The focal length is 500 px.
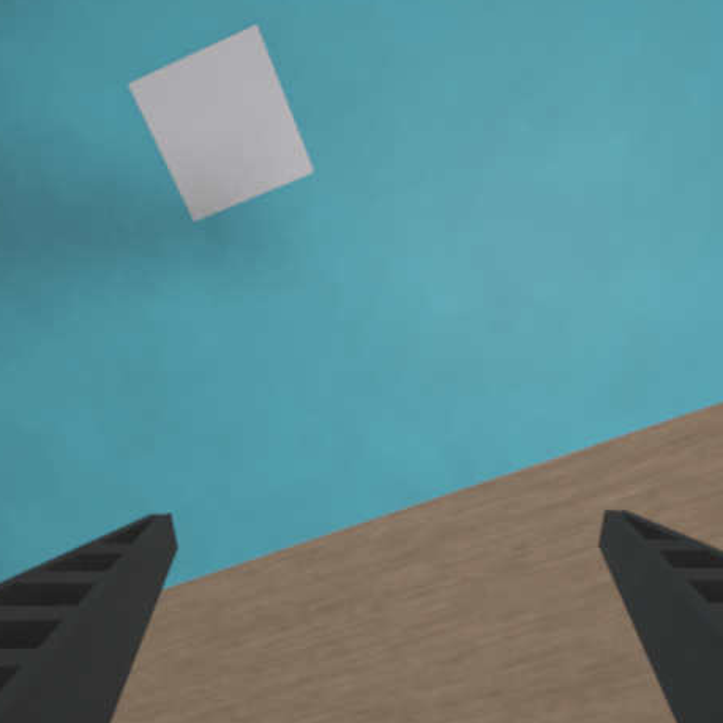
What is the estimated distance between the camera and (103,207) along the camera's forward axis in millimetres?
292

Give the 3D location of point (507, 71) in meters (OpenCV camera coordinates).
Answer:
(0.077, -0.152, 0.260)

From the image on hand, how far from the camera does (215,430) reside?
341 millimetres

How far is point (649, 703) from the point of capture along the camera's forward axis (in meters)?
1.31

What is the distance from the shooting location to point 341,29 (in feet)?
0.84

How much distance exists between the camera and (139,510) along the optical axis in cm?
36.7

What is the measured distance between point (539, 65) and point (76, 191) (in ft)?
0.87

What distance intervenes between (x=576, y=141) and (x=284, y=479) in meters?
0.28

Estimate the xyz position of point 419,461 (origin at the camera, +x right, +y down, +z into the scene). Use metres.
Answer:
(0.040, 0.069, 0.345)

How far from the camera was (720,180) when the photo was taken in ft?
0.90

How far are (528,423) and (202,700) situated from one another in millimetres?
1444

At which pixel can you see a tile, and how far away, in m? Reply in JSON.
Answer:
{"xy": [223, 123], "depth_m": 0.272}

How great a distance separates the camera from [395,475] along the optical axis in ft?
1.15

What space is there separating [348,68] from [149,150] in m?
0.12

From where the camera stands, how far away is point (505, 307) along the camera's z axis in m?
0.30
